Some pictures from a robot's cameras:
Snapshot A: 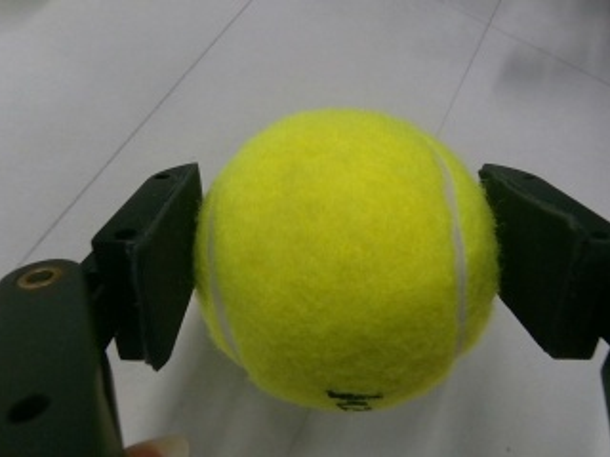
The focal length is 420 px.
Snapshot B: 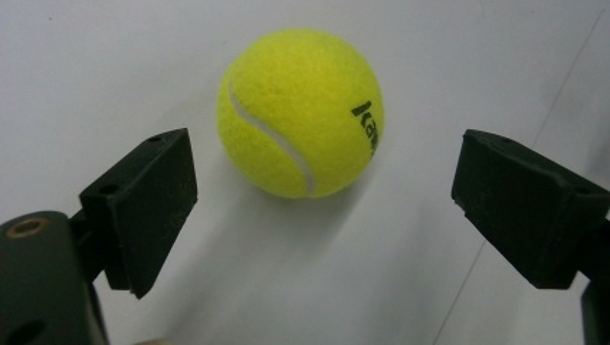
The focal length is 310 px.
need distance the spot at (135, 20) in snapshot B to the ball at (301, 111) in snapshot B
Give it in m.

0.141

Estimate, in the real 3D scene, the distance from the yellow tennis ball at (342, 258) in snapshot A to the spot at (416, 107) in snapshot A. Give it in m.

0.119

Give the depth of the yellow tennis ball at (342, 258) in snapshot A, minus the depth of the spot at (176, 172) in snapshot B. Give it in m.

-0.026

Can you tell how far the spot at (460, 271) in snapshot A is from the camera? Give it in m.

0.067

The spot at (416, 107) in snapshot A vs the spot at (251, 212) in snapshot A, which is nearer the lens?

spot at (251, 212) in snapshot A

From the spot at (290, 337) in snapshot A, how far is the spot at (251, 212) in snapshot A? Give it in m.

0.021

